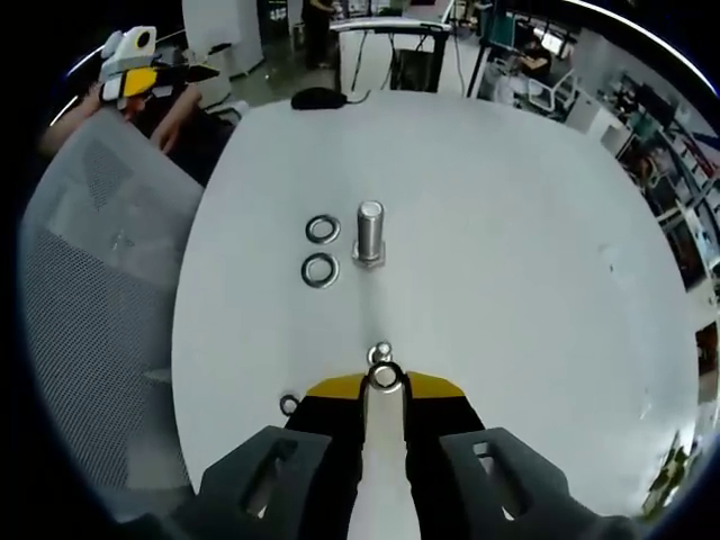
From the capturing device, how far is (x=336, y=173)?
0.279 meters

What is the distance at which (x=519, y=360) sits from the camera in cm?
18.2

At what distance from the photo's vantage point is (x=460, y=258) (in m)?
0.229

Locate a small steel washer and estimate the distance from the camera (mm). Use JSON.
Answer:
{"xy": [385, 377], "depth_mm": 120}

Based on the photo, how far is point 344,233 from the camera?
0.238 meters

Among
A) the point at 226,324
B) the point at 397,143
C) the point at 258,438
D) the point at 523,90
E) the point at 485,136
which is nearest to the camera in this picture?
the point at 258,438

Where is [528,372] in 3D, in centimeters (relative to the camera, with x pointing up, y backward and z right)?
(-9.9, -17.6, 14.6)

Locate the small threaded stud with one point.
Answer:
(383, 354)

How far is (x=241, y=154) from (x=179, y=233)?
0.161 metres

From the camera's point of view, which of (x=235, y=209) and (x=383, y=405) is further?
(x=235, y=209)

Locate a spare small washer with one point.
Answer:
(290, 404)

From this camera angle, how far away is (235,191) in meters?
0.266

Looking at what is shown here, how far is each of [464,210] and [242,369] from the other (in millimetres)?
284

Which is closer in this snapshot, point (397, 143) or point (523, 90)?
point (397, 143)

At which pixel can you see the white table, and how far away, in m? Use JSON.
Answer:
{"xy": [529, 259], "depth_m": 0.233}

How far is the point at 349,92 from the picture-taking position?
412 mm

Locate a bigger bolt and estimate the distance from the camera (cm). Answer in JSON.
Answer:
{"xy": [369, 233], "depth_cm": 17.9}

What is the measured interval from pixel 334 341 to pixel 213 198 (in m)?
0.258

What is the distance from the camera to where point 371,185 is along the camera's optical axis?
27.1 cm

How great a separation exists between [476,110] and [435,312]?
18.66 inches

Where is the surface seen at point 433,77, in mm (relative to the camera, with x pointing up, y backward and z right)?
(631, -574, 193)

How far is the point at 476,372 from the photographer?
0.585 ft

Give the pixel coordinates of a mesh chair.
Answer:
(96, 270)
